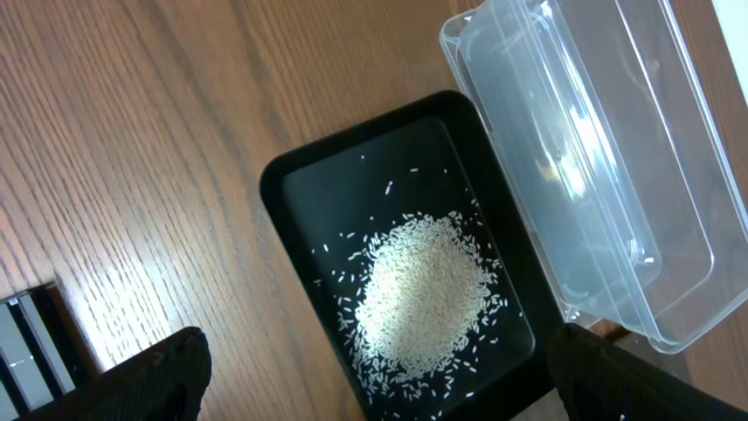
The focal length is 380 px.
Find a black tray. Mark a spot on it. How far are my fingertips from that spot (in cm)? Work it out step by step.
Where the fingertips would meet: pixel (373, 346), depth: about 9.5 cm
Black tray: pixel (323, 183), depth: about 31.1 cm
Ahead = object depth - fingertip depth = 31.1 - 9.5 = 21.6 cm
Right of the fingertips: about -4.3 cm
Down from the fingertips: about -5.7 cm
Total distance = sqrt(ahead^2 + right^2 + down^2) = sqrt(21.6^2 + (-4.3)^2 + (-5.7)^2) = 22.7 cm
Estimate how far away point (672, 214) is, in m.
0.35
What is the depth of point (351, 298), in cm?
31.5
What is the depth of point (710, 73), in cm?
45.0
